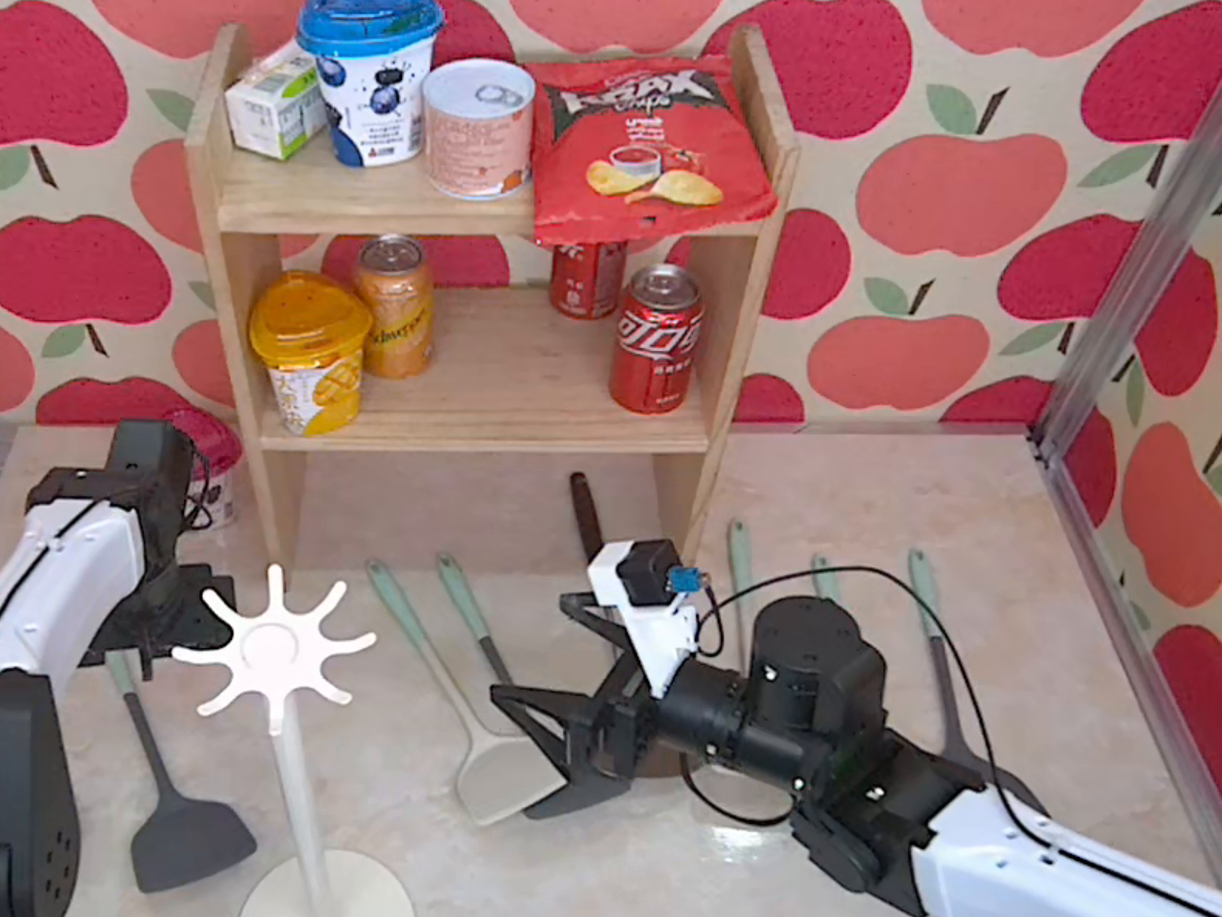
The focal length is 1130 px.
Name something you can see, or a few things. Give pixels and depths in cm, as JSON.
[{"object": "yellow mango cup", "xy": [310, 328], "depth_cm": 86.6}, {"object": "blue lid yogurt cup", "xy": [372, 27], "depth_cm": 75.1}, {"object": "orange soda can", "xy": [393, 269], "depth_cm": 90.3}, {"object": "pink tin can", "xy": [475, 112], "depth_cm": 74.5}, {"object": "small white green carton", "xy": [277, 109], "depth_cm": 78.4}, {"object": "wooden two-tier shelf", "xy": [509, 371], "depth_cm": 98.8}]
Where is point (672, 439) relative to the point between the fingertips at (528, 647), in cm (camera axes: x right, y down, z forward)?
13.0, -15.4, 17.1
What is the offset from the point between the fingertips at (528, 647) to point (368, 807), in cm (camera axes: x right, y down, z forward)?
-12.2, 15.6, 19.7
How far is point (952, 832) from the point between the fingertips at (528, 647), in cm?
28.6
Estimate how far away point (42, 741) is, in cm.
51.9
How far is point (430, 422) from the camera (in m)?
0.950
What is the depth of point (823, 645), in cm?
61.1
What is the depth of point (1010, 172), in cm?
103.9
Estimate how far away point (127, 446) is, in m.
0.793
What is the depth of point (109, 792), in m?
0.958
